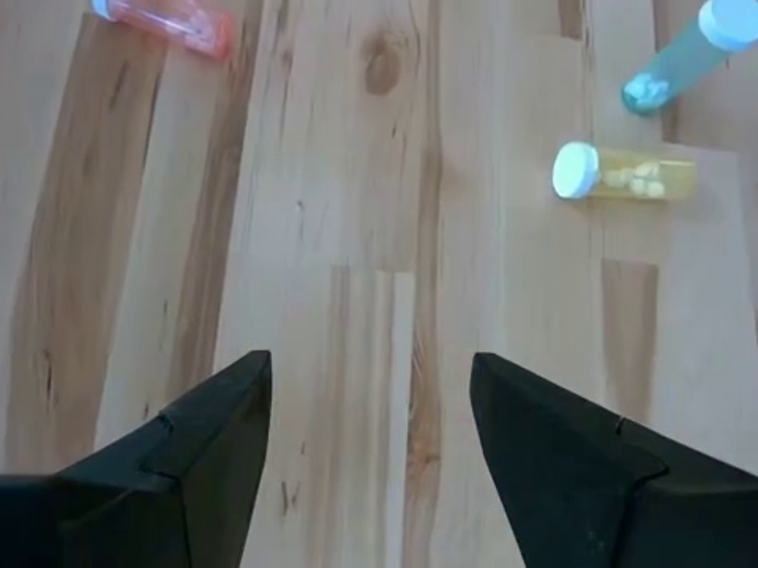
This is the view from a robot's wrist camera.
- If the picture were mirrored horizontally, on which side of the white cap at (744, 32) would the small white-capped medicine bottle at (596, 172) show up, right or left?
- right
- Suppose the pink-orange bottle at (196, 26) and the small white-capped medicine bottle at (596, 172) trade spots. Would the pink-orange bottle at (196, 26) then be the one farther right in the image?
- yes
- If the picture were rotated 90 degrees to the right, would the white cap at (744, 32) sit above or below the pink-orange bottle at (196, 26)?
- below
